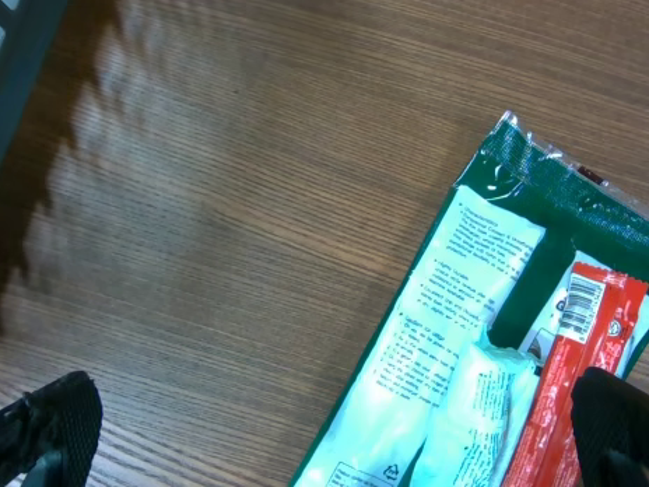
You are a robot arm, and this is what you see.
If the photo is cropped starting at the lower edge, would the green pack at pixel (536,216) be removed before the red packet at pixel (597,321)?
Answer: no
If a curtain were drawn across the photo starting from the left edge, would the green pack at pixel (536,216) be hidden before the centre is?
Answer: no
